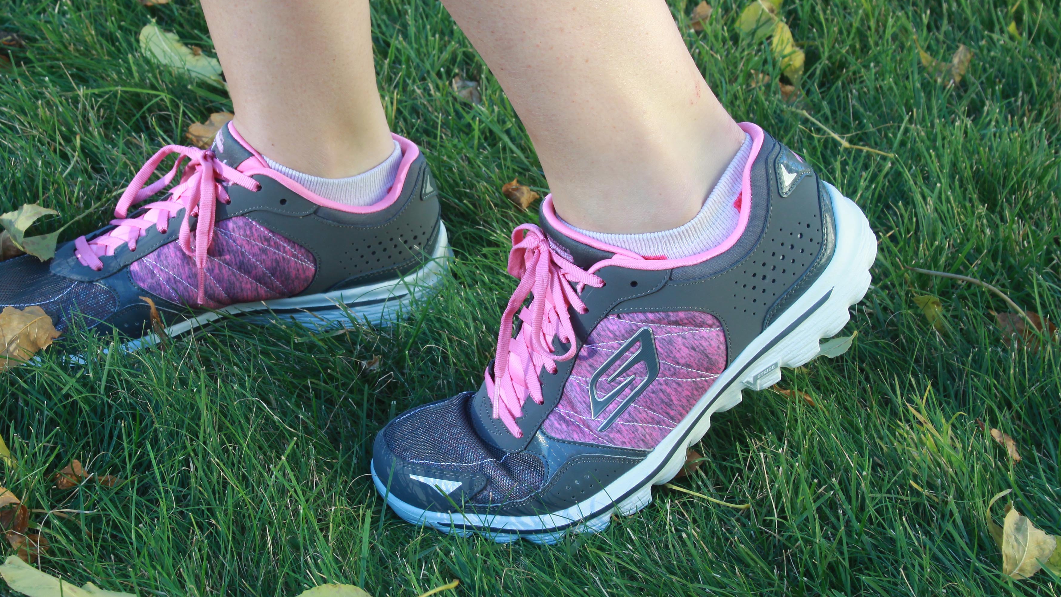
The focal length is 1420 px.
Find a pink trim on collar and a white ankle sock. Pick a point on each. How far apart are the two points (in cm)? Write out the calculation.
Pink trim on collar: at (667, 262), depth ≈ 62.8 cm
White ankle sock: at (697, 227), depth ≈ 63.0 cm
Offset across the image ≈ 2.0 cm
Depth offset = 63.0 − 62.8 = 0.2 cm
Distance = √(offset across the image² + depth offset²) = √(2.0² + 0.2²) = 2.0 cm
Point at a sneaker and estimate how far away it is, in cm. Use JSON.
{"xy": [226, 254], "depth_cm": 75.0}
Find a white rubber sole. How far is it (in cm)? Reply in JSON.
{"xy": [310, 307], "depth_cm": 77.6}
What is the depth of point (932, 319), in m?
0.715
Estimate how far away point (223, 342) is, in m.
0.772
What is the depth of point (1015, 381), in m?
0.668
